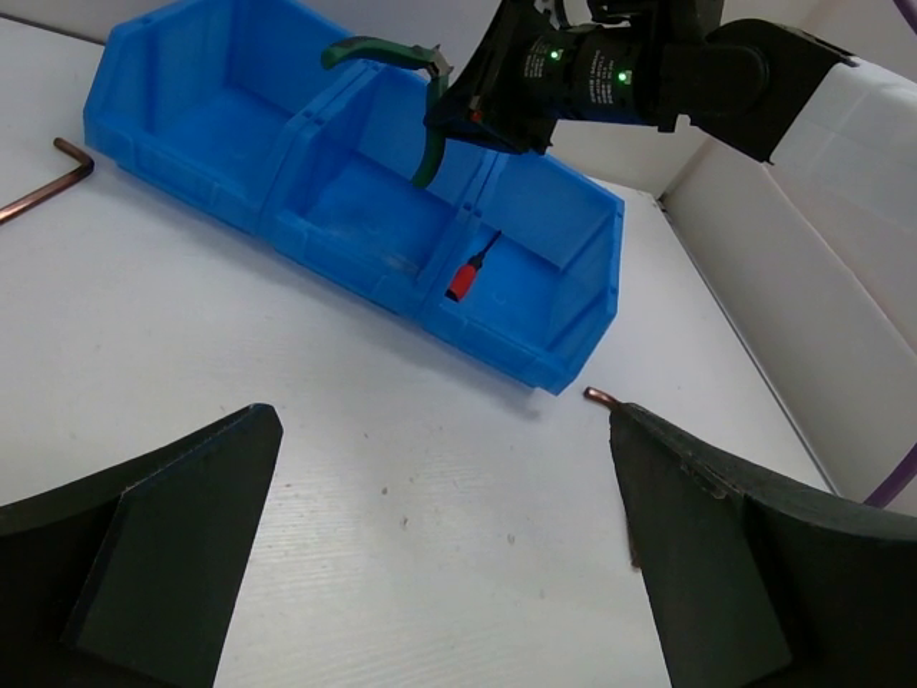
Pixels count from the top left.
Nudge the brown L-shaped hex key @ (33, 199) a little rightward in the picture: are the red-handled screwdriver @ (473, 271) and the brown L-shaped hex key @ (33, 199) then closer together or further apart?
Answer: closer together
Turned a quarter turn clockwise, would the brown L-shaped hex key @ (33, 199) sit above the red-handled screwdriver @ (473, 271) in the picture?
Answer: yes
